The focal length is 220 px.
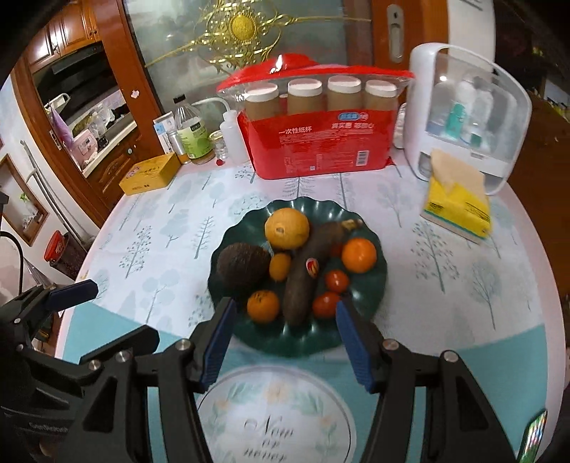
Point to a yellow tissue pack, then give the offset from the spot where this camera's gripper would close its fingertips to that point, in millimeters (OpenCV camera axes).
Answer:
[458,203], offset (276, -103, 135)

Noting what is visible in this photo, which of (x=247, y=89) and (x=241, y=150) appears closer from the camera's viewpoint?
(x=247, y=89)

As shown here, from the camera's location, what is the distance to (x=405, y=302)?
0.252 m

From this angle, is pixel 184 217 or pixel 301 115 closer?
pixel 301 115

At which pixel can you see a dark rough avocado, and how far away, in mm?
(244, 267), 260 mm

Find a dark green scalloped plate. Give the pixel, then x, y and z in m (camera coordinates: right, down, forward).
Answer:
[378,285], at (0.114, 0.050, 0.250)

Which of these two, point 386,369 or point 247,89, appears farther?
point 247,89

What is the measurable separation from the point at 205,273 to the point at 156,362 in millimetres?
266

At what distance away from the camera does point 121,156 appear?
1.097 m

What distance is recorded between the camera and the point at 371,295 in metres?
0.246

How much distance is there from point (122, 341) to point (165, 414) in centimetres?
6.4

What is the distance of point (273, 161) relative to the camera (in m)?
0.383

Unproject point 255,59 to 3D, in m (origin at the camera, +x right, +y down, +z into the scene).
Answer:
(-0.072, -0.444, 0.376)

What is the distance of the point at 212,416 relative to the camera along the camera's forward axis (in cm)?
19.8

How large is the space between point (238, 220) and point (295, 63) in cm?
29.0

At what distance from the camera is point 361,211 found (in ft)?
1.154

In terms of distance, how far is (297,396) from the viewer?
0.682 ft

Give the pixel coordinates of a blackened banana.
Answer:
(308, 278)

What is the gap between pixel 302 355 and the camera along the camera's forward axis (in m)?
0.215

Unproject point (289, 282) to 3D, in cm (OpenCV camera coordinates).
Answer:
(0.4, 4.5, 25.9)
